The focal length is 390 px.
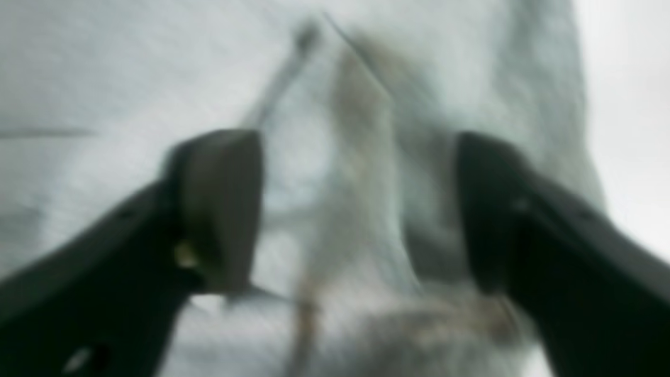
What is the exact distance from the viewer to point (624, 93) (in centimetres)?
12.2

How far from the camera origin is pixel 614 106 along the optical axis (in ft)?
0.403

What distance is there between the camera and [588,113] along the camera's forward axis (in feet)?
0.401

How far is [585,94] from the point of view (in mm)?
123

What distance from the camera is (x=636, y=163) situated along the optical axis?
12.2cm

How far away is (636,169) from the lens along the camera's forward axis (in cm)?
12.2

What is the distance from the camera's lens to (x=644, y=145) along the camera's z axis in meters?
0.120
